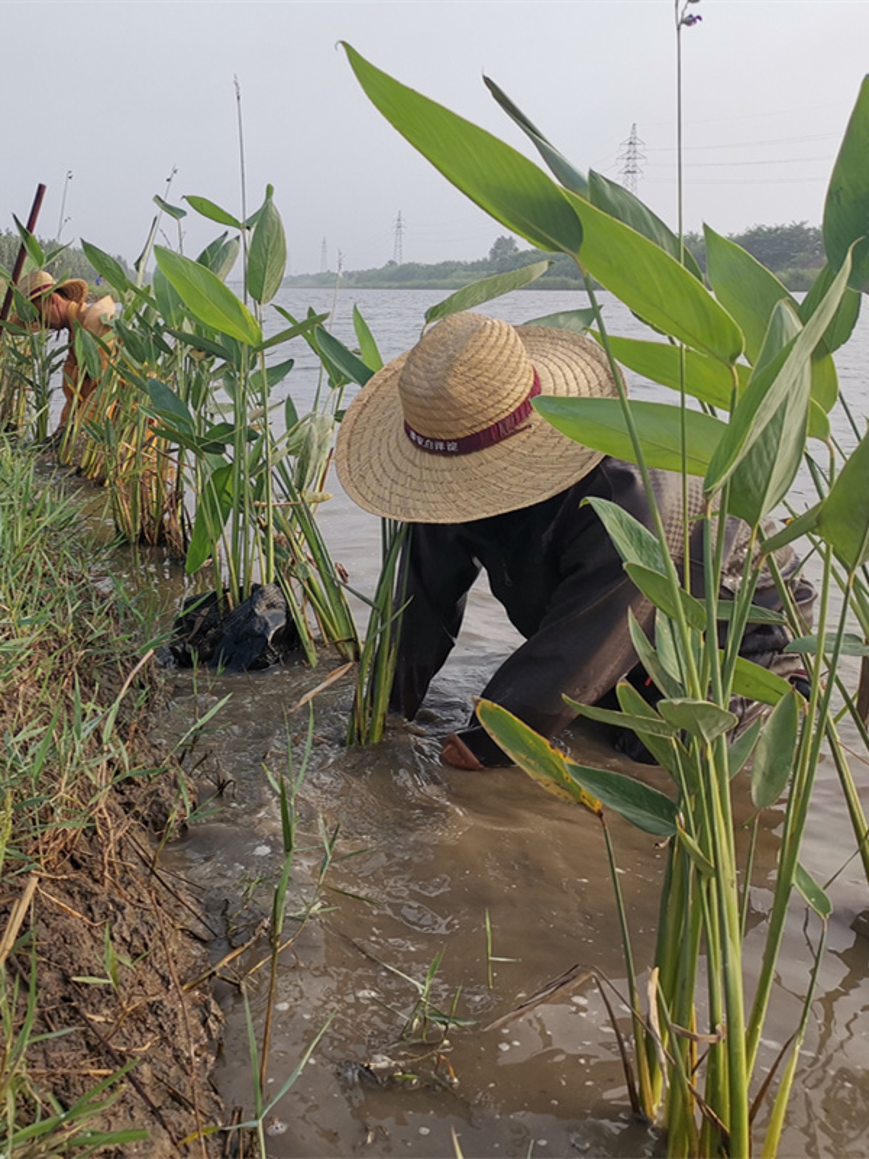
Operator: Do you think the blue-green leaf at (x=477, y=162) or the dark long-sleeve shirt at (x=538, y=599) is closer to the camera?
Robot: The blue-green leaf is in front.
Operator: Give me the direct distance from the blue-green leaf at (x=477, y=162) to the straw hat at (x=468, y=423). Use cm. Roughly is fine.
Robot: They're about 81 centimeters apart.
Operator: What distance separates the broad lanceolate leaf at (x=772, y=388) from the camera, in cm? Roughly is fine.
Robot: It's roughly 141 centimeters from the lens.
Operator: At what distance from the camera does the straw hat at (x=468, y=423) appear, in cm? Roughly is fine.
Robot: Depth: 225 centimeters.
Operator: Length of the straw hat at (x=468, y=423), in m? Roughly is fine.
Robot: Around 0.41 meters long.
